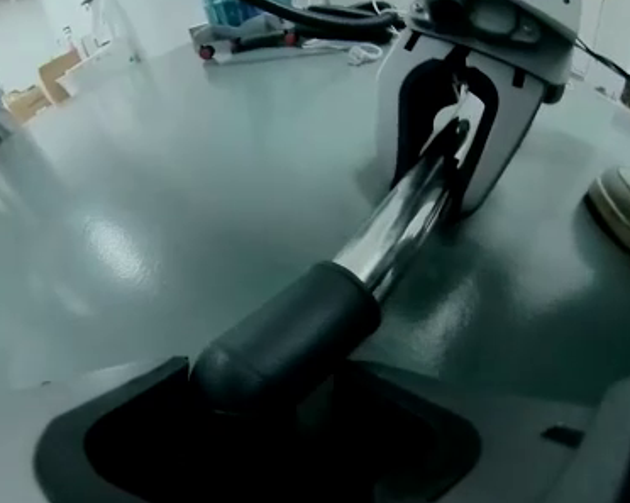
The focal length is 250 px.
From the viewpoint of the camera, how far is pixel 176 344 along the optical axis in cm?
13.6

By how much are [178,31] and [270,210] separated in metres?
1.981

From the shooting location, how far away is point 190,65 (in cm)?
69.6

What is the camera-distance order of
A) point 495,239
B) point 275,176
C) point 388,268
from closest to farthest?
point 388,268
point 495,239
point 275,176

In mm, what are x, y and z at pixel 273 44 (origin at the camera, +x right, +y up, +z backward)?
(-110, 681, -688)

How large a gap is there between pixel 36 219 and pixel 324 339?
396mm

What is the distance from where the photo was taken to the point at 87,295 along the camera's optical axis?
153mm

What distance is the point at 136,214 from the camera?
210 mm

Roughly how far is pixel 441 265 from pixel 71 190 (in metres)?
0.437

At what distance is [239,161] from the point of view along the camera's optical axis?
0.836 feet

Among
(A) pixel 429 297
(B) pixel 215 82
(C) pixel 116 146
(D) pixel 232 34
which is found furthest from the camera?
(D) pixel 232 34

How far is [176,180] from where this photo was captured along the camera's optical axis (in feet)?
0.791

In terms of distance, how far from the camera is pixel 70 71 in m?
1.278

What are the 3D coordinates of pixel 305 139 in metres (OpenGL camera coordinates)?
(-0.008, 0.127, -0.276)

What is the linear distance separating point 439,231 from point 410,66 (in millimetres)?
115

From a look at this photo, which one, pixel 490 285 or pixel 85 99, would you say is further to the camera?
pixel 85 99

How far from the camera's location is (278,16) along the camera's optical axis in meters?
0.447

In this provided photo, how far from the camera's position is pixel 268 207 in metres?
0.208

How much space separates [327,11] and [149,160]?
0.753 meters

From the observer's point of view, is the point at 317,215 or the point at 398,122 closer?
the point at 398,122

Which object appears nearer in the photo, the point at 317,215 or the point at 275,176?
the point at 317,215

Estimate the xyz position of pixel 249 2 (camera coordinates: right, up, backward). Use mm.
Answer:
(-120, 565, -418)

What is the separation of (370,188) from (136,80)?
3.500ft
